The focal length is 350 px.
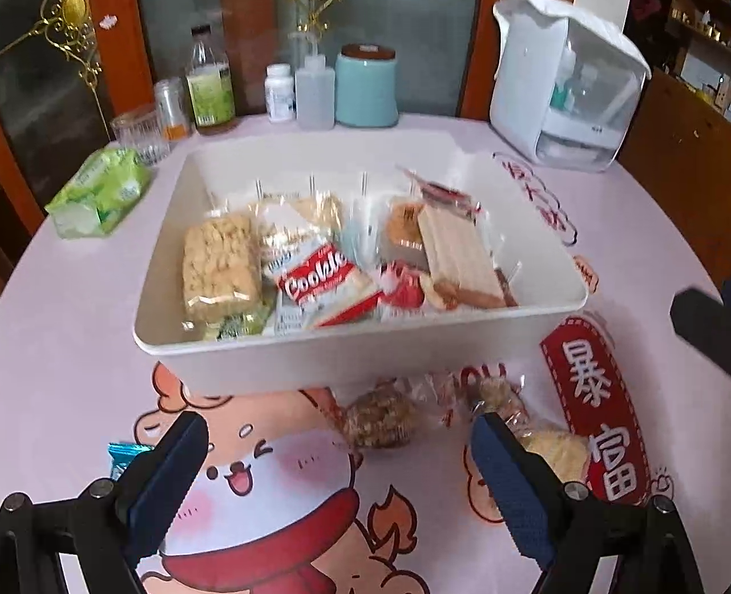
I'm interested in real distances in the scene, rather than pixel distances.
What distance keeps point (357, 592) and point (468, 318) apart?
18.6 centimetres

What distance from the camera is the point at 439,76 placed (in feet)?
1.90

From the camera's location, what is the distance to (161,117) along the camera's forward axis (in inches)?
17.64

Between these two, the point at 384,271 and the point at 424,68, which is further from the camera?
the point at 424,68

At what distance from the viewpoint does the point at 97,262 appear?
31.4 centimetres

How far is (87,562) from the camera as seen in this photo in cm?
3.5

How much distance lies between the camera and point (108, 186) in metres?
0.35

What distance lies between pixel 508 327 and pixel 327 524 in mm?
175

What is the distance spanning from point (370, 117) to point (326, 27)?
19.8cm

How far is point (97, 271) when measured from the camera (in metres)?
0.30

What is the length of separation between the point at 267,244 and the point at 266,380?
0.412ft

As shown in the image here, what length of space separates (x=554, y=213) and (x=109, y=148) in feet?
2.05

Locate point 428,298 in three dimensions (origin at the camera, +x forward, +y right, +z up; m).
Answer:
(0.243, 0.044, -0.001)

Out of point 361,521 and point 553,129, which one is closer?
point 361,521

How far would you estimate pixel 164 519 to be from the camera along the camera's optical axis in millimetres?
66

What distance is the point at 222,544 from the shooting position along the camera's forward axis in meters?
0.17

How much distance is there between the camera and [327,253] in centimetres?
26.4

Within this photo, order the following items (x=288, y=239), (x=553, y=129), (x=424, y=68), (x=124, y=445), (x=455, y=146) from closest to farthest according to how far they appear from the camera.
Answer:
(x=124, y=445)
(x=288, y=239)
(x=455, y=146)
(x=553, y=129)
(x=424, y=68)

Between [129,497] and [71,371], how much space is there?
10.82 inches

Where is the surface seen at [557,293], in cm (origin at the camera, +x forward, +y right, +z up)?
(25.5, 15.6, 0.5)

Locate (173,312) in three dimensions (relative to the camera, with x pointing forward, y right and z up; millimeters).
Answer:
(222, -135, -10)

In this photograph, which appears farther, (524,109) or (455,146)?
(524,109)

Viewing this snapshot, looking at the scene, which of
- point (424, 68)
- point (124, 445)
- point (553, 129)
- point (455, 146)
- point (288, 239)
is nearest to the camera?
point (124, 445)
